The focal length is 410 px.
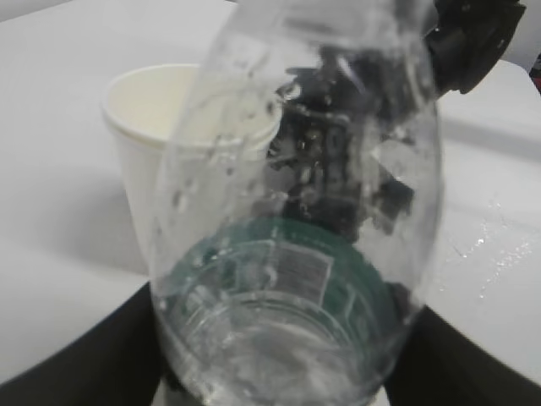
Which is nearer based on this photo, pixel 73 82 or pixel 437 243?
pixel 437 243

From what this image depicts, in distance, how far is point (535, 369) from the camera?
0.614ft

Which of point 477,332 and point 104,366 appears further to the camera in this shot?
point 477,332

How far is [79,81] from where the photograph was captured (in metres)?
0.371

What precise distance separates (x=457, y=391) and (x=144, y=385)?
0.185 ft

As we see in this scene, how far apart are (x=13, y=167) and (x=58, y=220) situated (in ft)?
0.208

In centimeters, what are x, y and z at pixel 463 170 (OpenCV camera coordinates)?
(14.9, -1.4, 32.4)

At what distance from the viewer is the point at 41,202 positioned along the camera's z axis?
237 mm

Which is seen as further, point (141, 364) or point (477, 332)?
point (477, 332)

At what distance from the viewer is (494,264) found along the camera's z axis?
0.241 m

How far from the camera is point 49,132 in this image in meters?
0.297

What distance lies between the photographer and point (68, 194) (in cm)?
24.5

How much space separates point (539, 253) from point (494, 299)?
59mm

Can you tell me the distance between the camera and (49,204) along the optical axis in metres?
0.237

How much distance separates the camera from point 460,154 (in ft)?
1.132

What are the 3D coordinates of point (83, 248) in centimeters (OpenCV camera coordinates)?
(-9.5, 3.0, 21.3)

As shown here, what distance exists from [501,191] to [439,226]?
7.6 cm
